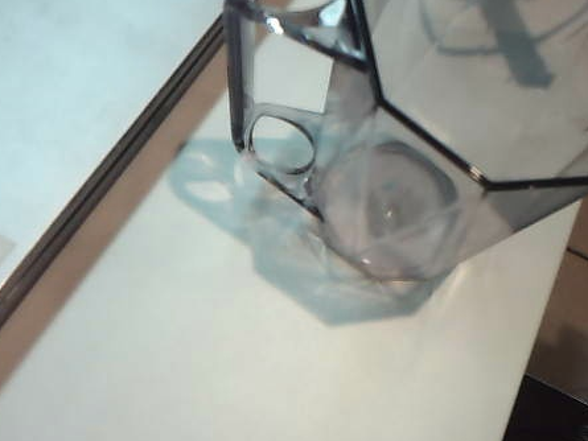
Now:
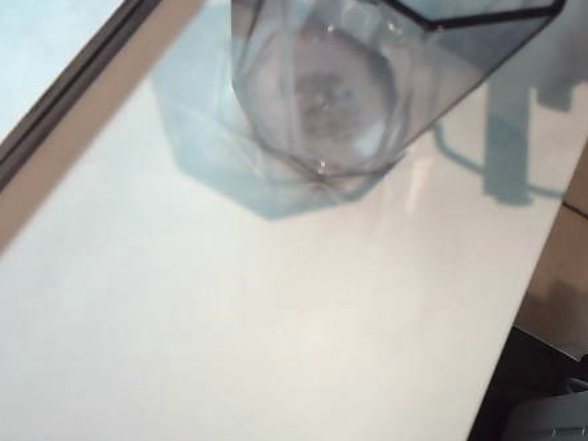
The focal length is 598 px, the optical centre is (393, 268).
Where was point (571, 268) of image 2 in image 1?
[579, 313]
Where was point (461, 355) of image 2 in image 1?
[471, 422]
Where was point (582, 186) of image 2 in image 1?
[583, 230]
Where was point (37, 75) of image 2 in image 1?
[66, 181]
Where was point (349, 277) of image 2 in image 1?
[359, 351]
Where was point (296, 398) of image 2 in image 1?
out of view
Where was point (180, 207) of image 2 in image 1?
[198, 293]
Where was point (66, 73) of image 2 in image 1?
[92, 177]
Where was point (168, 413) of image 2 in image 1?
out of view
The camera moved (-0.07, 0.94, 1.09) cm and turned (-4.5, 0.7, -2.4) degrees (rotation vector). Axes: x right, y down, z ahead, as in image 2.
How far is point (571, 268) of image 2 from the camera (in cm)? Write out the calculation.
Match in image 1: (579, 313)
Lens distortion: small
With the camera's turn undone = (579, 313) rotated by (4.5, -0.7, 2.4) degrees = (569, 273)
Parallax in y = 273 - 268 = 5 px, too small to triangulate
Depth by eye ≈ 106.8 cm
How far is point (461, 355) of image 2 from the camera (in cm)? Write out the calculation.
Match in image 1: (471, 422)
Lens distortion: small
With the camera's turn undone = (471, 422) rotated by (4.5, -0.7, 2.4) degrees = (457, 376)
Parallax in y = 376 - 355 = 21 px
Pixels from centre = 376 - 268 = 108 px
Depth = (focal length * move down - pixels from centre * move ahead) / parallax = (598 * 0.94 - 108 * 1.09) / 21 = (562.12 - 117.72) / 21 = 444.4 / 21 = 21.2 cm
